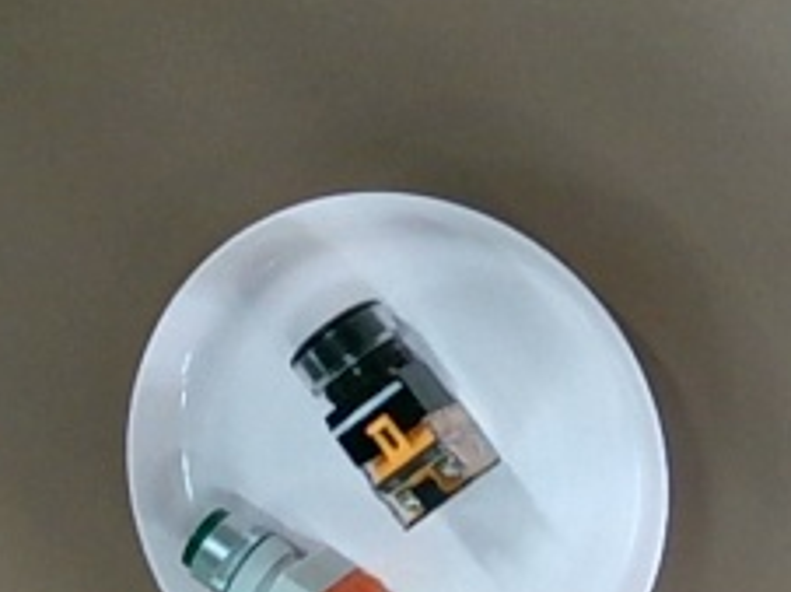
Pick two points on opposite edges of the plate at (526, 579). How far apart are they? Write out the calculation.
True size ≈ 18.0 cm
Edge pixels: (131, 472), (666, 472)
Apparent size = 666 - 131 = 535 px
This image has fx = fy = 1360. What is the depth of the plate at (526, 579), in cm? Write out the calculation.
Depth = focal length * true size / apparent size = 1360 * 18.0 / 535 = 45.8 cm
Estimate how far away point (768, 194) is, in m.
0.407
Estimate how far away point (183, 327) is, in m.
0.443
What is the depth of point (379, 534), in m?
0.451
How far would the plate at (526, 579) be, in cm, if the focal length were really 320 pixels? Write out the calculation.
Depth = focal length * true size / apparent size = 320 * 18.0 / 535 = 10.8 cm
